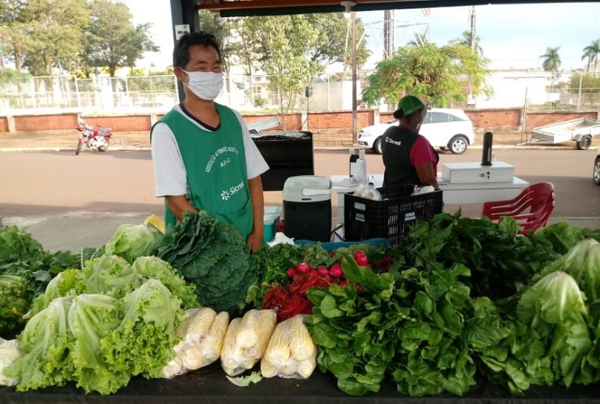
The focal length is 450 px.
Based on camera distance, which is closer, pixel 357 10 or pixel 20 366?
pixel 20 366

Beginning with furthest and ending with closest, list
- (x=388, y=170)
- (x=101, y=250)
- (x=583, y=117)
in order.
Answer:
1. (x=583, y=117)
2. (x=388, y=170)
3. (x=101, y=250)

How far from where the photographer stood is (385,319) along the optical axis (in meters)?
1.69

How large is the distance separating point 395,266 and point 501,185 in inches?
151

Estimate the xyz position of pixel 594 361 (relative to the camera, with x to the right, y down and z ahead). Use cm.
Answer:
(102, 55, 154)

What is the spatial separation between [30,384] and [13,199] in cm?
1075

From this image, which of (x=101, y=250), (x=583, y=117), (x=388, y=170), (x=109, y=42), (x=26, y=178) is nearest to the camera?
(x=101, y=250)

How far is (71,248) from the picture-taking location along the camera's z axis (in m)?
6.80

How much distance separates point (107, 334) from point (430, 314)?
3.98ft

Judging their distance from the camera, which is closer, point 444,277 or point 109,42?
point 444,277

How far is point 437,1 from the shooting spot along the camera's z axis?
5.21 meters

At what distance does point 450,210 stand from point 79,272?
6.80m

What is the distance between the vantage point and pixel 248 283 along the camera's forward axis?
2.25 metres

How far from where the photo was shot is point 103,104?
1039 inches

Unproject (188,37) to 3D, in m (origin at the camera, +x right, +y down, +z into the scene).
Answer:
(-0.65, -0.95, 2.61)

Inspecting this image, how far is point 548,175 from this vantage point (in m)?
11.9

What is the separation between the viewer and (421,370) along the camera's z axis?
5.32 ft

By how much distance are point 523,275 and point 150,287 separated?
1.63 m

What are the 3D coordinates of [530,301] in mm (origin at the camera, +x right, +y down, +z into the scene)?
(877, 377, 1703)

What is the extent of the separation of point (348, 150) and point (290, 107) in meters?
6.59

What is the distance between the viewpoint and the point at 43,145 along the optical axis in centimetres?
2114

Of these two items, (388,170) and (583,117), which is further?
(583,117)

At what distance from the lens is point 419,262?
2.04 m
